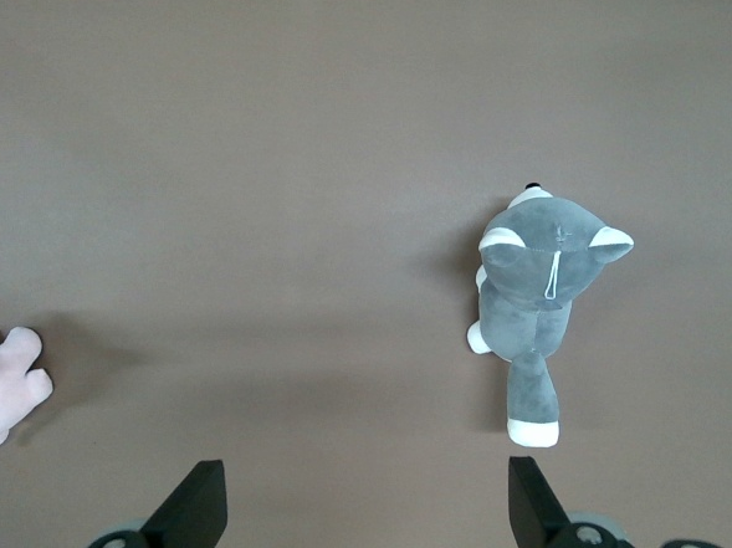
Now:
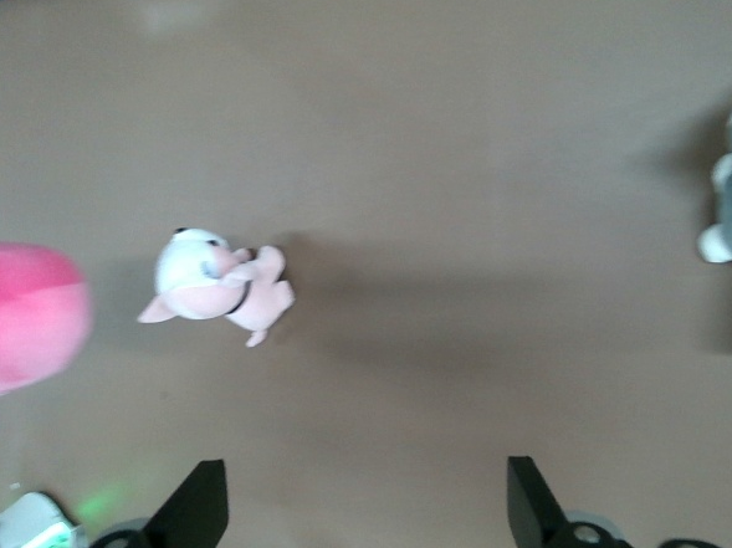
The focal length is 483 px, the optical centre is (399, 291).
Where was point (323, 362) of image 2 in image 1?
[88, 463]
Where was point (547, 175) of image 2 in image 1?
[338, 269]
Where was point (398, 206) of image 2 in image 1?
[186, 290]
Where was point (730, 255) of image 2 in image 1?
[487, 348]
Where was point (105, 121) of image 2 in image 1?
out of view
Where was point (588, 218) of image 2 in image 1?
[375, 310]
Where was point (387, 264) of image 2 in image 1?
[171, 350]
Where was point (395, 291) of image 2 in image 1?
[181, 379]
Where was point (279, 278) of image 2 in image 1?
[30, 367]
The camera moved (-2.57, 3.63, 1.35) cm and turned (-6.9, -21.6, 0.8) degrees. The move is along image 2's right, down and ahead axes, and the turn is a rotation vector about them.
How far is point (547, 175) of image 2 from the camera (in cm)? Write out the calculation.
Match in image 1: (338, 269)
Lens distortion: small
Corrected for the turn = (338, 269) rotated by (6.9, 21.6, -0.8) degrees = (523, 208)
Disparity in y = 208 - 175 = 33 px
Pixels from centre = 208 - 291 = -83 px
Depth = (focal length × move down - pixels from centre × move ahead) / disparity = (483 × 3.63 - (-83) × 1.35) / 33 = (1753.29 - (-112.05)) / 33 = 1865.34 / 33 = 56.5 cm
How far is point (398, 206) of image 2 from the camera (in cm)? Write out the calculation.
Match in image 1: (186, 290)
Lens distortion: small
Corrected for the turn = (186, 290) rotated by (6.9, 21.6, -0.8) degrees = (380, 235)
Disparity in y = 235 - 206 = 29 px
Pixels from centre = 235 - 291 = -56 px
Depth = (focal length × move down - pixels from centre × move ahead) / disparity = (483 × 3.63 - (-56) × 1.35) / 29 = (1753.29 - (-75.6)) / 29 = 1828.89 / 29 = 63.1 cm
